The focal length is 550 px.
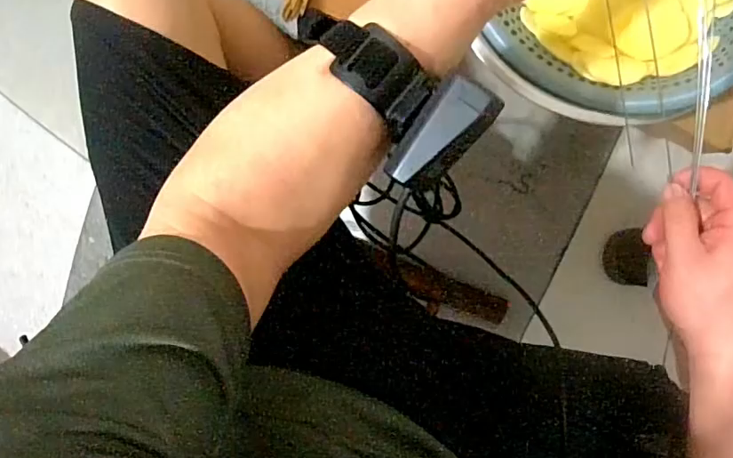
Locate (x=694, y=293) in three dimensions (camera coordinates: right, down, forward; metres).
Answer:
(0.199, 0.044, 0.291)

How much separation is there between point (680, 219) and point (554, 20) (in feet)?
0.93

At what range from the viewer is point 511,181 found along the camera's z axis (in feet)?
2.54

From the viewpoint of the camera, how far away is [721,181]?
300mm

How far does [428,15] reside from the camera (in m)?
0.28

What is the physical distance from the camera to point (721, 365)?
283mm

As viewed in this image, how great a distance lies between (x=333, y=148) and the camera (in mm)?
290

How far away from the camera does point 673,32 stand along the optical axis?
0.45 metres

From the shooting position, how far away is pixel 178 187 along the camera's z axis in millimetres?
280

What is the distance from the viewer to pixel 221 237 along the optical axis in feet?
0.91

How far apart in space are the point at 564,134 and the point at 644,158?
126 mm

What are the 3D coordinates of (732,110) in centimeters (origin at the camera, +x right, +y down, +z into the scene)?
(40.9, -12.9, 50.4)

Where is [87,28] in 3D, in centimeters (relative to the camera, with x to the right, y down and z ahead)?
(-23.5, -15.2, 38.1)

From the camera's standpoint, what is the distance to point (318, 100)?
0.919 ft
